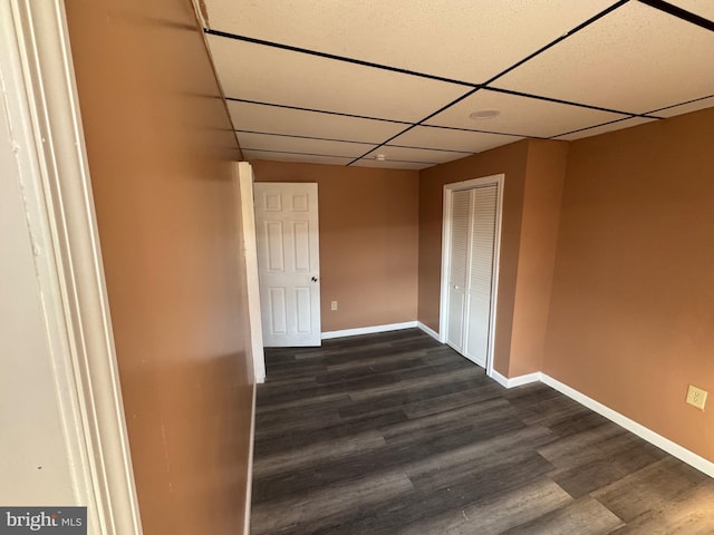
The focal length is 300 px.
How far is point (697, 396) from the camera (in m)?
1.895
